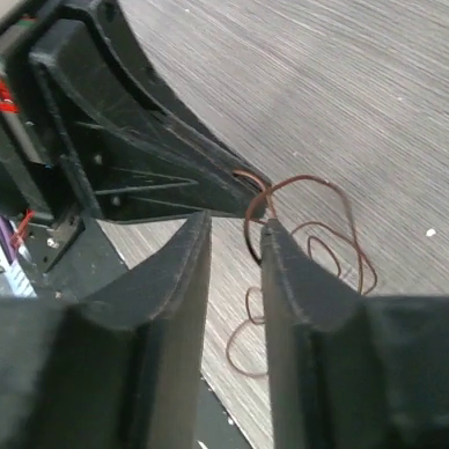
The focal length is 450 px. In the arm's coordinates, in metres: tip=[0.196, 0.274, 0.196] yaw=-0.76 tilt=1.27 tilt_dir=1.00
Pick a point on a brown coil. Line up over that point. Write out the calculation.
Brown coil: pixel (267, 191)
Going straight down, the gripper lands at: (381, 277)
Error right in the image ≈ -0.018 m
Error up in the image ≈ 0.029 m
Image right, in the arm's axes = (cos(yaw), sin(yaw)) = (cos(-0.76), sin(-0.76)) = (0.725, -0.689)
Image up, in the arm's axes = (-sin(yaw), cos(yaw)) = (0.689, 0.725)
Move = error right × image right + error up × image up = -0.018 × (0.725, -0.689) + 0.029 × (0.689, 0.725) = (0.007, 0.033) m
New position = tip + move = (0.196, 0.274) + (0.007, 0.033) = (0.203, 0.307) m
Distance to move = √(0.007² + 0.033²) = 0.034 m
Lined up before moving (within 0.02 m)? 0.034 ≥ 0.02, so no
